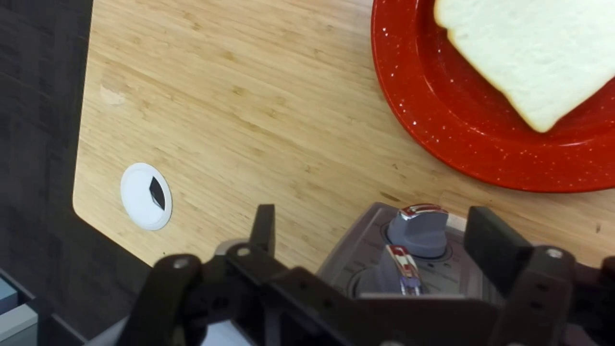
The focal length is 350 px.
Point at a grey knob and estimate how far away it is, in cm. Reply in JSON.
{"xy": [417, 226], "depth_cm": 20.3}
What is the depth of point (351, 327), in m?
0.07
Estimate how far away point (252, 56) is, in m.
0.36
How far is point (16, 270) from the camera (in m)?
2.47
